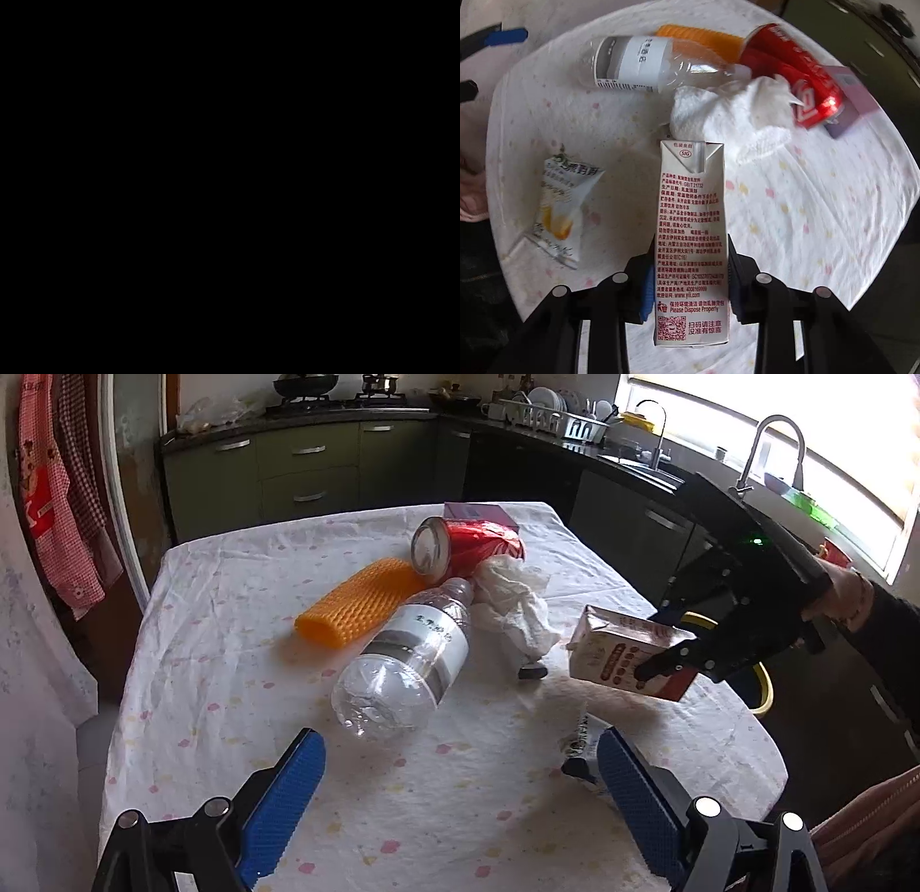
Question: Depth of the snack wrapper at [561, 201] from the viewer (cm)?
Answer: 12.0

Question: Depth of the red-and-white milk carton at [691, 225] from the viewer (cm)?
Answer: 9.1

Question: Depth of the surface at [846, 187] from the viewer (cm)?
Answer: 17.5

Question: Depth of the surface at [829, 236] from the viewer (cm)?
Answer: 15.7

